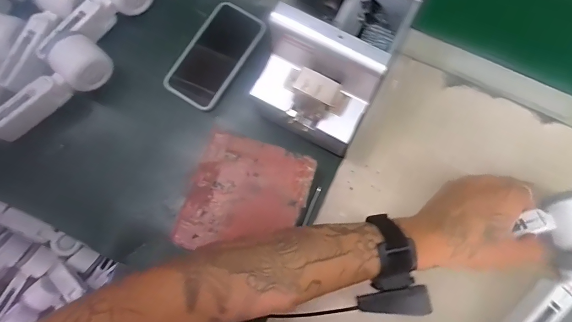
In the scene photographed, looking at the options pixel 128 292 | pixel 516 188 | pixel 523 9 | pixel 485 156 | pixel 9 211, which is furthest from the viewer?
pixel 9 211

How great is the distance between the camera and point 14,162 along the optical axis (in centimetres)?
47.0

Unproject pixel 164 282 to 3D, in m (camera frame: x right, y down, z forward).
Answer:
(-0.095, 0.095, 0.285)

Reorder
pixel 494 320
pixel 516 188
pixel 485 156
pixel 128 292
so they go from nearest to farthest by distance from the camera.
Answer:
pixel 128 292 → pixel 516 188 → pixel 494 320 → pixel 485 156

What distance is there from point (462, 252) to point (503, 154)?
0.186 m

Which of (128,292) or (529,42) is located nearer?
(128,292)

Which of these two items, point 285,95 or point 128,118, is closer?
point 285,95

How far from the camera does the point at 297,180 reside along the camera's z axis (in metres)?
0.408

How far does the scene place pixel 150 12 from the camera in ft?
1.584

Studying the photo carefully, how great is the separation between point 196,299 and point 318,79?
23.5 cm

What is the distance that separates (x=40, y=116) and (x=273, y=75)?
0.300 meters

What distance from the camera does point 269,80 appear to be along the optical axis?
39.5cm

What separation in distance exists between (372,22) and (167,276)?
0.338m

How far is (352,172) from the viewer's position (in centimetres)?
44.9

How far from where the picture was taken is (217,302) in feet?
0.979

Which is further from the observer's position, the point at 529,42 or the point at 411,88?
the point at 529,42

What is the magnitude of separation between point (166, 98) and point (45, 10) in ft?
0.559

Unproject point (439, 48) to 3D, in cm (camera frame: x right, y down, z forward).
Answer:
(19.5, -14.2, 44.3)

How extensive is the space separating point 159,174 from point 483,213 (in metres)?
0.385

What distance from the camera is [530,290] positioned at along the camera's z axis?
40.2cm

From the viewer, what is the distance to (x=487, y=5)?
0.537 m

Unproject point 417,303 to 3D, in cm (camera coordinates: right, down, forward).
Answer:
(12.5, 13.5, 33.4)

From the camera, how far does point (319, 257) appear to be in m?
0.320
